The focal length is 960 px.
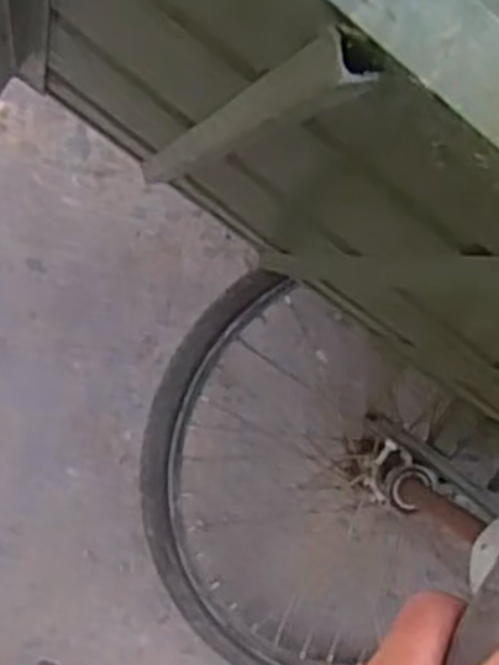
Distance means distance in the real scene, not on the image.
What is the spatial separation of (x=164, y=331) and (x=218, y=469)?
199 mm

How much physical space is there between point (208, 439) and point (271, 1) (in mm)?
935

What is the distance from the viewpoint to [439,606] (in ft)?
1.13

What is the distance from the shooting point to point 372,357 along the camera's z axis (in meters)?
1.24

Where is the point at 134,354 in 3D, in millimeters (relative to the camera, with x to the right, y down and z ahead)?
(-152, 31, 1296)

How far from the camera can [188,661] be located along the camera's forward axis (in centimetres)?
122.3

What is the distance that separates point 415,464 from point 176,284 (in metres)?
0.43

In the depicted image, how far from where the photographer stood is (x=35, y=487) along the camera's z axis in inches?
48.90

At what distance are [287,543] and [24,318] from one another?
0.45m

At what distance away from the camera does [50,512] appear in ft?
4.05

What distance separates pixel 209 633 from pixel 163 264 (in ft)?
1.61

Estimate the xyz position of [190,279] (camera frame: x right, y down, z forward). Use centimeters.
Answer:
(-7.8, -7.0, 131.7)

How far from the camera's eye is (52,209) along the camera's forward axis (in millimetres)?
1304

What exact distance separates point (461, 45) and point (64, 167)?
1010mm

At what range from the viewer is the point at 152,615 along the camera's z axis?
1207 millimetres

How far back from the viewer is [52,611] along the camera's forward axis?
1224 mm

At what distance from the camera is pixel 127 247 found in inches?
51.63

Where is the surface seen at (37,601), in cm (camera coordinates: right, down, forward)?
(-26.9, 34.4, 122.9)
